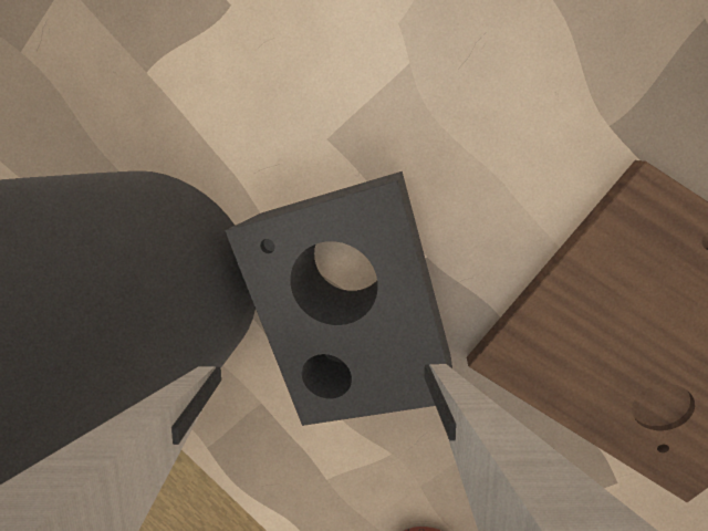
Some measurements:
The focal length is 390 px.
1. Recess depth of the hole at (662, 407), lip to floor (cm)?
0.4 centimetres
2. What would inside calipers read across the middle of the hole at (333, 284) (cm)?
4.1 centimetres
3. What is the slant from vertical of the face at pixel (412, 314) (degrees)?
90°
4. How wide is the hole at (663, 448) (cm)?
0.6 centimetres
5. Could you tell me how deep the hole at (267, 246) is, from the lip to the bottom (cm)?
0.4 centimetres
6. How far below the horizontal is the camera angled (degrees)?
70°
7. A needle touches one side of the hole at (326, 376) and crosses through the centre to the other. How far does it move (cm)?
2.5 centimetres
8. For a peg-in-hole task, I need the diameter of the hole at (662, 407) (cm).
2.9 centimetres
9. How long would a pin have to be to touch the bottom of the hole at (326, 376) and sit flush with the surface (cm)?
3.4 centimetres
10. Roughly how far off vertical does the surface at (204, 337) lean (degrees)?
2°
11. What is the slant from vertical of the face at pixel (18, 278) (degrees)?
1°
